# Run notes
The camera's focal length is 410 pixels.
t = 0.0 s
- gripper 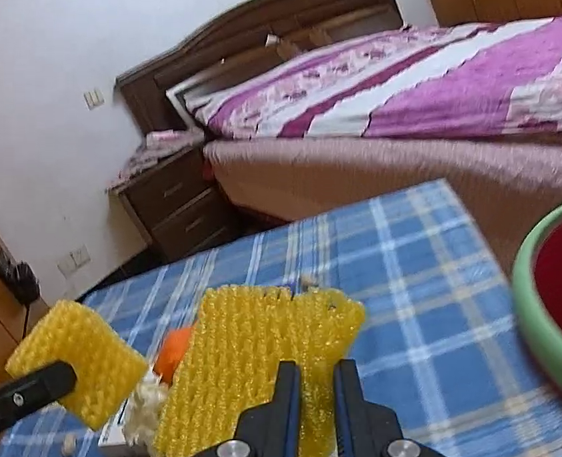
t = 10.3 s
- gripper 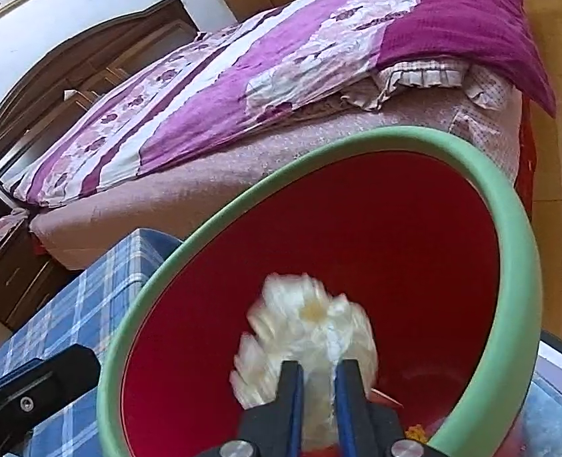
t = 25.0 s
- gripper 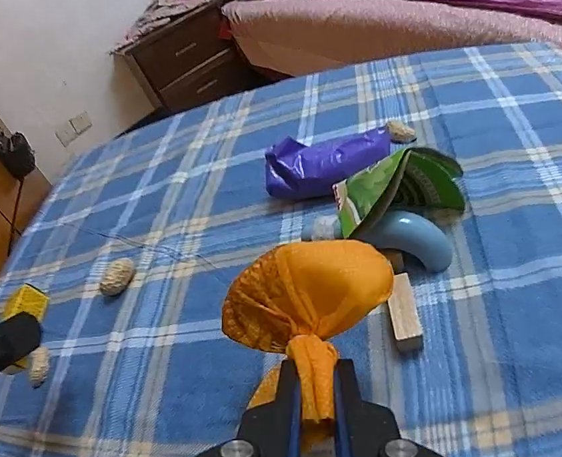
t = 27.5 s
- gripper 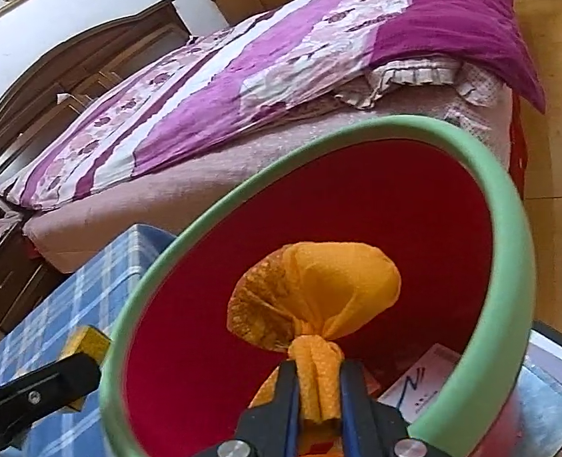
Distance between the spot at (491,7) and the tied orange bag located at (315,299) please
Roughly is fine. Around 0.8 m.
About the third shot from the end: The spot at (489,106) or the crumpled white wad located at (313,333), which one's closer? The crumpled white wad located at (313,333).
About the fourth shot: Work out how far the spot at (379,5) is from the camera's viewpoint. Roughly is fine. Around 0.9 m.
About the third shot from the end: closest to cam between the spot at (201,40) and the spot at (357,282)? The spot at (357,282).
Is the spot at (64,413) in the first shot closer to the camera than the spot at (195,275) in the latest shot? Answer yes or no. No.
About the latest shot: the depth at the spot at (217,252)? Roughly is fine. Around 0.3 m.
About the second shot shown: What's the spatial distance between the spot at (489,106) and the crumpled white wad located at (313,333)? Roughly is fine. Around 0.5 m.
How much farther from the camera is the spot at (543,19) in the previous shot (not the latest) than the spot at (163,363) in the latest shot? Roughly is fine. 0.3 m.
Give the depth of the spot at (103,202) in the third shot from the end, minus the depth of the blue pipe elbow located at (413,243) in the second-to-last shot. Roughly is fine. 1.0 m.
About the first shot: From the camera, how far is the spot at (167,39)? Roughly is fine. Around 2.0 m.
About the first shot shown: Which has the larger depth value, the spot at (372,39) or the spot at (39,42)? The spot at (372,39).
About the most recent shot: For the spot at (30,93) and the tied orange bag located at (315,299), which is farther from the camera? The spot at (30,93).
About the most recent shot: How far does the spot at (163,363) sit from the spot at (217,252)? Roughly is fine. Around 0.1 m.
